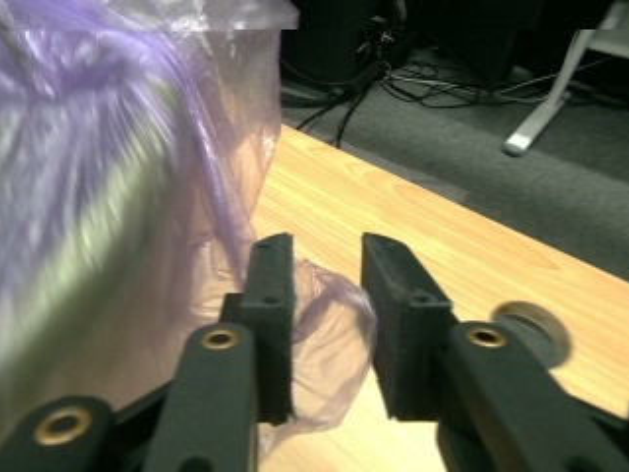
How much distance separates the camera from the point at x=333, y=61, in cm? 148.5 cm
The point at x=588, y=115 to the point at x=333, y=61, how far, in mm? 999 mm
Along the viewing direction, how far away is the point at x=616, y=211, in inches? 51.9 in
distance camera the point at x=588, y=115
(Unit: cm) 167.2 cm
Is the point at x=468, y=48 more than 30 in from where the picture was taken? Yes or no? yes
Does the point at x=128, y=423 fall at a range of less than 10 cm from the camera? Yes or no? yes
